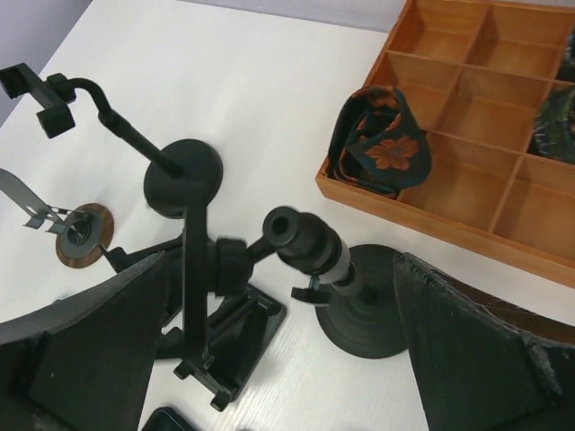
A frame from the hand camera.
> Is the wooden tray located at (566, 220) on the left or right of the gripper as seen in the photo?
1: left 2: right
2
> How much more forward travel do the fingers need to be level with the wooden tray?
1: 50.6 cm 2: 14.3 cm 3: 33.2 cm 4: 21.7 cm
2
